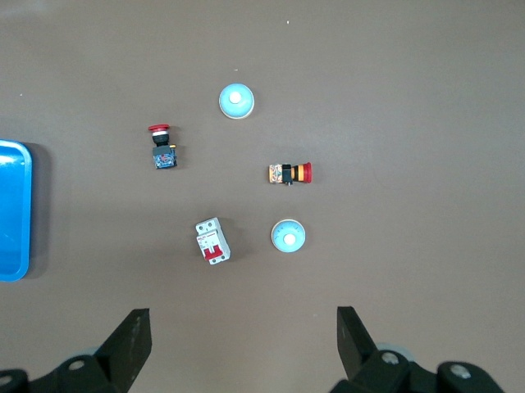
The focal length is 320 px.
Operator: Side of the white circuit breaker at column 214, row 247 with respect to the end effector: left or right?
Robot: left
Operator: How far must the jaws travel forward to reach the level of the white circuit breaker at column 214, row 247? Write numbers in words.
Robot: three hundred seventy-eight millimetres
